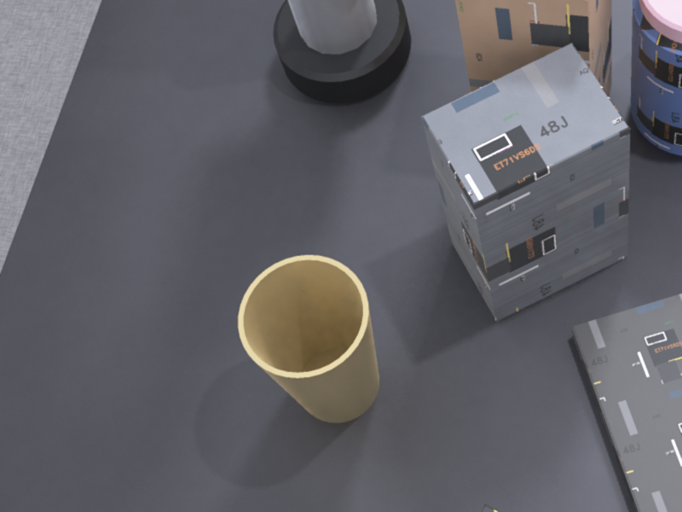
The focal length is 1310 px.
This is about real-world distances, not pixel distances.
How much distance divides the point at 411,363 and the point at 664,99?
22.3 cm

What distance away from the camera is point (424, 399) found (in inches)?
31.80

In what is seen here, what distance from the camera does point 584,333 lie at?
791mm

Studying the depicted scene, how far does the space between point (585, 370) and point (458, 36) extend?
0.265 meters

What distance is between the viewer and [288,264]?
2.446ft

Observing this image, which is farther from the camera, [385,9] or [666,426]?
[385,9]

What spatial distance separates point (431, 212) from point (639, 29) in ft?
0.603

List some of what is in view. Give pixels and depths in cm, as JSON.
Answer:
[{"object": "box", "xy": [533, 179], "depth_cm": 68.9}]

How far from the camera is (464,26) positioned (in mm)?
733

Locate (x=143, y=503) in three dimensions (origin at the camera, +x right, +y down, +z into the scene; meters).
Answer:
(-0.122, 0.153, 0.812)

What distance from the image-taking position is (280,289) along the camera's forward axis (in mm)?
761

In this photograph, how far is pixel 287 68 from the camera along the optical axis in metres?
0.903

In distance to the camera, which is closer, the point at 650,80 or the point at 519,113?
the point at 519,113

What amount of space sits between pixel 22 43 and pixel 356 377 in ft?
4.943

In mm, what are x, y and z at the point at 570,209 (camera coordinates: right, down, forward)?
(129, -26, 736)

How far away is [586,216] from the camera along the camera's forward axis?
29.59 inches

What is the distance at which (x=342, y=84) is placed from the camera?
0.888 m

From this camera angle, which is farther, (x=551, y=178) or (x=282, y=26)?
(x=282, y=26)
